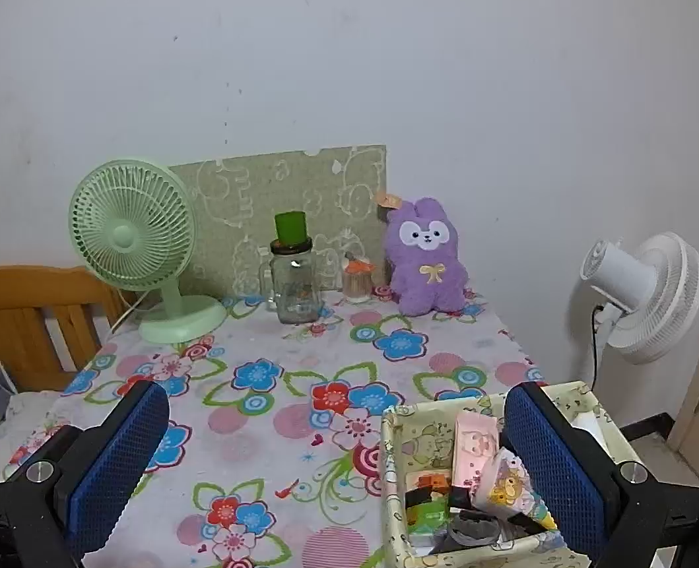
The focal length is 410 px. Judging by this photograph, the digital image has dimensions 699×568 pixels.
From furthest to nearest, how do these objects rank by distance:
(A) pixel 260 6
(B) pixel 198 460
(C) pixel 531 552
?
1. (A) pixel 260 6
2. (B) pixel 198 460
3. (C) pixel 531 552

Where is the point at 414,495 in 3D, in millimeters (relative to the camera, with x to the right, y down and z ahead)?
(57, 184, 317)

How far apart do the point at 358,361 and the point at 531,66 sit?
0.672 metres

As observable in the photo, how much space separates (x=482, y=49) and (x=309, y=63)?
34.1 centimetres

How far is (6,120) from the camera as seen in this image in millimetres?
637

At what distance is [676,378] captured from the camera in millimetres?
1046

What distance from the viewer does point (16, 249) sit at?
753mm

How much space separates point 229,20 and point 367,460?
76.0 cm

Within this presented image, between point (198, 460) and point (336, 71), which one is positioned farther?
point (336, 71)

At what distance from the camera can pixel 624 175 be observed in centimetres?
77.9

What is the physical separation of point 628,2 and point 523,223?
639 mm

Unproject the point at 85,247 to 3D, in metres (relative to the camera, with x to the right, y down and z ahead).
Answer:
(-0.426, -0.055, 0.557)

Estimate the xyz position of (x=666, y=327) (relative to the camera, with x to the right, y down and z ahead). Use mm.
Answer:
(598, 88, 593)

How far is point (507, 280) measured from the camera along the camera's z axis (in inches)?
33.85

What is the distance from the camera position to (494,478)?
26.3 cm

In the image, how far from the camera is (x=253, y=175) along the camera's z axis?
2.460 feet

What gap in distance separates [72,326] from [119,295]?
0.613 feet

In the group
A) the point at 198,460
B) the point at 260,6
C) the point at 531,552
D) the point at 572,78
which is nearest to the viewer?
the point at 531,552

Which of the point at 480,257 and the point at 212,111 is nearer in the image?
the point at 212,111

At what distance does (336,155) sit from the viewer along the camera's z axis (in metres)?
0.745

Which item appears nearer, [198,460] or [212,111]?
[198,460]

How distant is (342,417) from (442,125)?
56.4 centimetres

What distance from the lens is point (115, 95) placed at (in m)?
0.659
